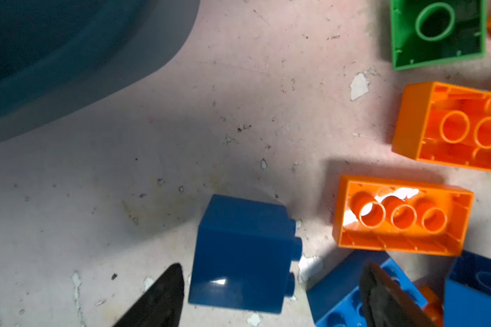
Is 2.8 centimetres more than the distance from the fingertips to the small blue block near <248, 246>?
yes

